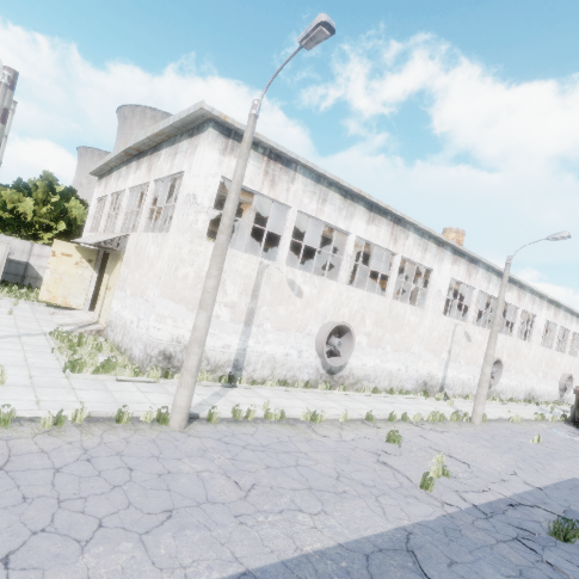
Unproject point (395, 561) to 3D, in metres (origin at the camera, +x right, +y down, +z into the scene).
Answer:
(1.76, 4.58, 6.77)

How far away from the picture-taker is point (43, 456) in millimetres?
6898

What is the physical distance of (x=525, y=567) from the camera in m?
7.76

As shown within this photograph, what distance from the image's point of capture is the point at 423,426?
17045 mm

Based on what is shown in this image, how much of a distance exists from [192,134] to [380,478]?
13682 millimetres

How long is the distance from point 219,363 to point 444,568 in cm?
1044

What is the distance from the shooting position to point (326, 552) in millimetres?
6484

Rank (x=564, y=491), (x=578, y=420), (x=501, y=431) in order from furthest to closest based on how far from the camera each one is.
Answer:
(x=578, y=420) > (x=501, y=431) > (x=564, y=491)

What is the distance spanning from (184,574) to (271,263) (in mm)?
12545

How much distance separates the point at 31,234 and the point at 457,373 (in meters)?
35.0

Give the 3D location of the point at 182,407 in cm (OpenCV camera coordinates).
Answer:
(-279, 301, 976)

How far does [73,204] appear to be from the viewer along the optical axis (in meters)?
33.9

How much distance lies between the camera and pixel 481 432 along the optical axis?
18980mm

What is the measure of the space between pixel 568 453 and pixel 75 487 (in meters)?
21.8

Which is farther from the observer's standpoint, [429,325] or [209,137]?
[429,325]

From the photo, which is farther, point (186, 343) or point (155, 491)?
point (186, 343)

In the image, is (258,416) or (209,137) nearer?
(258,416)

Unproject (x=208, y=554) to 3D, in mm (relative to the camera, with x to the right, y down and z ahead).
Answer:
(-1199, 3833, 5630)

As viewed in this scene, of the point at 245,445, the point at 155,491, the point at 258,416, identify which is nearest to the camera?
the point at 155,491

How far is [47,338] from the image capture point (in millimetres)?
15425

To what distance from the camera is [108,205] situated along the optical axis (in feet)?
78.9

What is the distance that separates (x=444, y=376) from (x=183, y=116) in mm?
23201

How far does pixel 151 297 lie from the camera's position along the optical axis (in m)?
14.8
